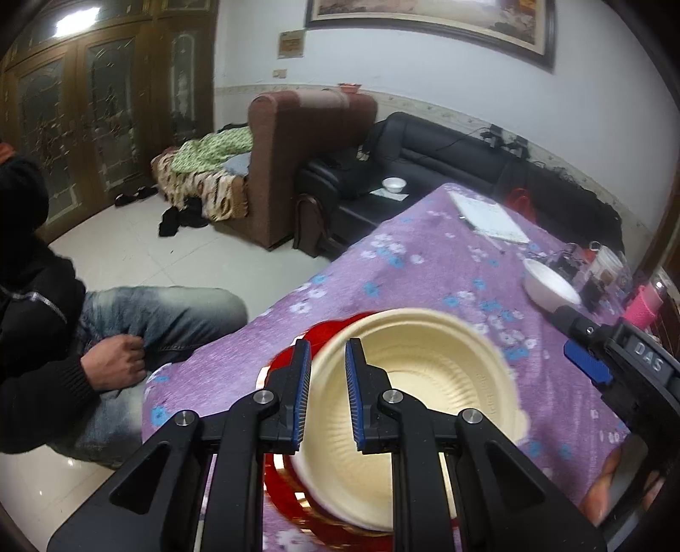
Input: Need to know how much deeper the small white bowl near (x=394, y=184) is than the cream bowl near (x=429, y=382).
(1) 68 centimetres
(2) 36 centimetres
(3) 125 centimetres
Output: (3)
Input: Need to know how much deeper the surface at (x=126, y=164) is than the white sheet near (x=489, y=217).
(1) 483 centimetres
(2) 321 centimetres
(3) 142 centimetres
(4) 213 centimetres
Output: (3)
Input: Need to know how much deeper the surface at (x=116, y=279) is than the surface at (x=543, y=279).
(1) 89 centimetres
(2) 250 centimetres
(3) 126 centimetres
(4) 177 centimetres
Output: (1)
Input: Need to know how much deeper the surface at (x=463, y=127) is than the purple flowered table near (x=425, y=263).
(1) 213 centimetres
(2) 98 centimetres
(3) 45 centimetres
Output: (2)
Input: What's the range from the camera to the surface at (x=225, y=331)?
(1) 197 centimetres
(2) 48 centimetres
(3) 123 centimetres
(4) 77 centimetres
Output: (2)
